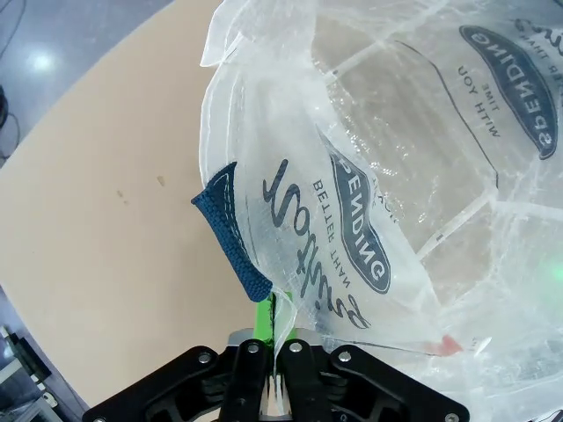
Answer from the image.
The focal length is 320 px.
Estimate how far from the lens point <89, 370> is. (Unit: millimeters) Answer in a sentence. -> The depth at point <89, 370> is 393 mm.
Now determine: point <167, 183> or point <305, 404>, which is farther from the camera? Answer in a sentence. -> Of point <167, 183> and point <305, 404>, the one with the larger depth is point <167, 183>.
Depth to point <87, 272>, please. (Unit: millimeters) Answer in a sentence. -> The camera is separated from point <87, 272> by 370 mm.
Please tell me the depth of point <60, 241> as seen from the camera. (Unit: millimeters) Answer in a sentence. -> In this image, the depth of point <60, 241> is roughly 361 mm.
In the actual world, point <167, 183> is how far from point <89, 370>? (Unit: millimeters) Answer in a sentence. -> In the real scene, point <167, 183> and point <89, 370> are separated by 325 mm, point to point.
